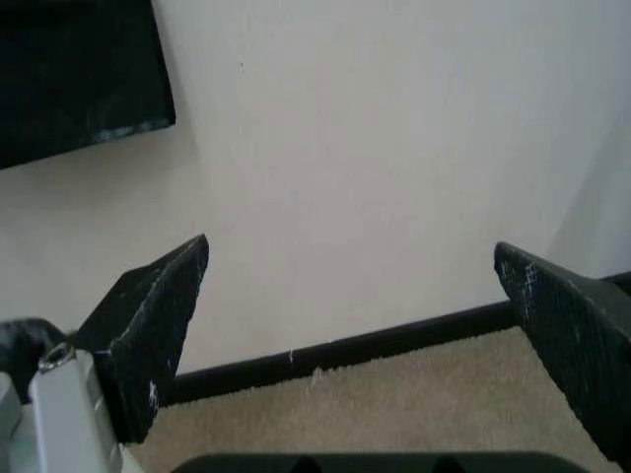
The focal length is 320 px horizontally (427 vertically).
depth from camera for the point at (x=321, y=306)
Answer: approximately 23.0 inches
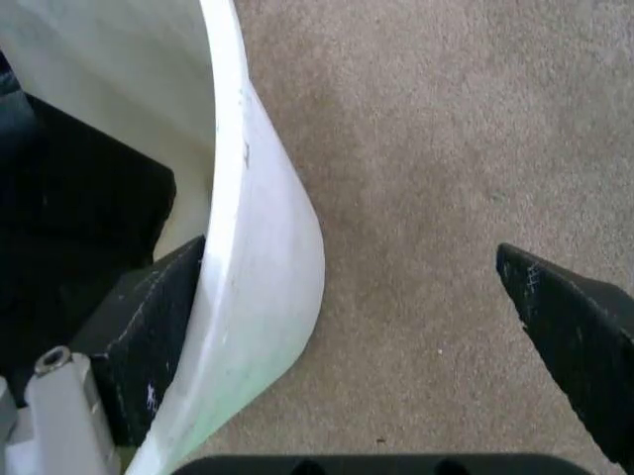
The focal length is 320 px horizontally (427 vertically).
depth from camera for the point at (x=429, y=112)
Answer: approximately 14.0 inches
